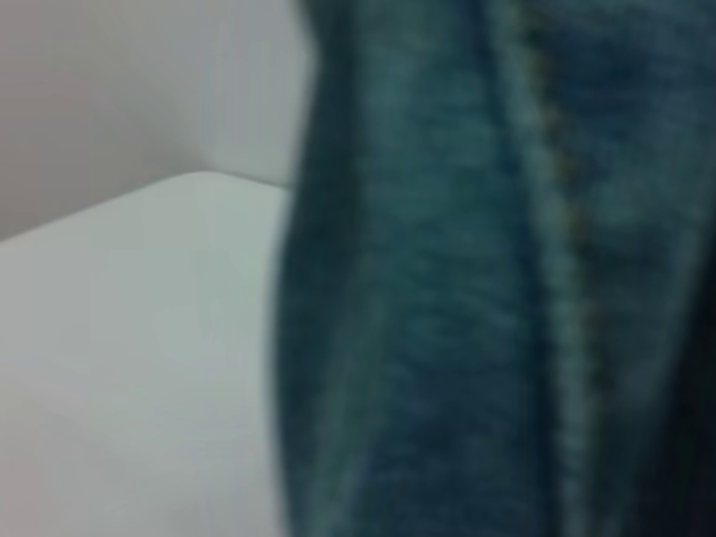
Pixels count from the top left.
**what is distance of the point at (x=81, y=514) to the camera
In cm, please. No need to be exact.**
Roughly 38 cm

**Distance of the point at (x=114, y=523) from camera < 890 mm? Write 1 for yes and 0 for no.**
1

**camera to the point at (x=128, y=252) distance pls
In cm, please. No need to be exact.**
Roughly 60 cm

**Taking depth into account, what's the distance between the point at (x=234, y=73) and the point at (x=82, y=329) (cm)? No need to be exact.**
Roughly 18 cm

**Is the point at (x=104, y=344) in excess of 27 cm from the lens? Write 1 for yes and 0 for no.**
1

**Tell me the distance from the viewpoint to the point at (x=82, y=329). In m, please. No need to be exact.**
Roughly 0.52 m

